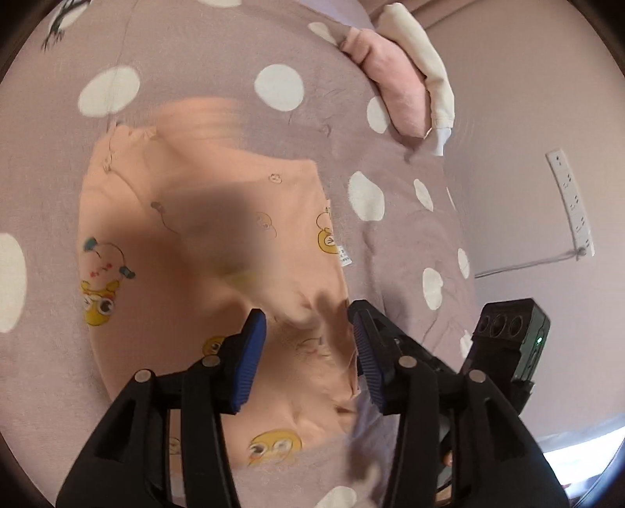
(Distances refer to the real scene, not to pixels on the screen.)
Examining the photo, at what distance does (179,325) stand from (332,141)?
251mm

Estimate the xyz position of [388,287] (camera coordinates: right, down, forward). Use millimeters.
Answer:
(87, 39, 260)

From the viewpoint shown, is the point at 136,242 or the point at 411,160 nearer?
the point at 136,242

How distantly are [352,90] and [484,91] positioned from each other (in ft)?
2.603

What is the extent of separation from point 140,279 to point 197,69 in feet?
0.663

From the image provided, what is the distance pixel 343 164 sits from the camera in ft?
0.878

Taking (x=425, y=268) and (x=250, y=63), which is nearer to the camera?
(x=250, y=63)

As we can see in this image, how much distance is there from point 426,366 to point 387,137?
1.243ft

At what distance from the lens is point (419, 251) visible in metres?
0.324

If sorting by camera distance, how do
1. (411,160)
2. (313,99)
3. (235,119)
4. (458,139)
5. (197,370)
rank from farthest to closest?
(458,139) > (411,160) > (313,99) > (235,119) > (197,370)

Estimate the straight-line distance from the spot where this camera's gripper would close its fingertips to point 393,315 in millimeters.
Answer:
157

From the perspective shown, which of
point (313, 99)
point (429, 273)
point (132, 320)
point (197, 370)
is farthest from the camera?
point (429, 273)

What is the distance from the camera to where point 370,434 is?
0.190 m

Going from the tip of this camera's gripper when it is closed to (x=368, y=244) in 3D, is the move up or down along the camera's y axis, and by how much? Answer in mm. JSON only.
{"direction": "up", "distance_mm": 44}

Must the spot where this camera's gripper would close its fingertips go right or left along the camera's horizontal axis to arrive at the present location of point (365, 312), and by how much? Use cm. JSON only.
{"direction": "right", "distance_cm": 2.5}

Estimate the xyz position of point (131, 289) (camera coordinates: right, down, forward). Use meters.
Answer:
(-0.104, 0.021, 0.106)

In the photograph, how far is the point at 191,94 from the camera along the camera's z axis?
16.5 centimetres

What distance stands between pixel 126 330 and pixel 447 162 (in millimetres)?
1046

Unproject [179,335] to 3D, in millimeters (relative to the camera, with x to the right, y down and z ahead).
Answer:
(-75, 46, 113)

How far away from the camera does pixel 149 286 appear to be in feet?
0.370

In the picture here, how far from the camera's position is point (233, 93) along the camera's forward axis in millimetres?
191

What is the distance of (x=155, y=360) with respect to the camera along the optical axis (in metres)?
0.101

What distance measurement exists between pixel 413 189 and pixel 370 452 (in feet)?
1.287

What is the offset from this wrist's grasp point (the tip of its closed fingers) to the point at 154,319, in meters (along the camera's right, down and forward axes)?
(-0.089, 0.002, -0.022)

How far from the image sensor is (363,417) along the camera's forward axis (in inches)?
7.50

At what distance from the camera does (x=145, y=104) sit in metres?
0.138

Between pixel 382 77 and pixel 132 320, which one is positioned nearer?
pixel 132 320
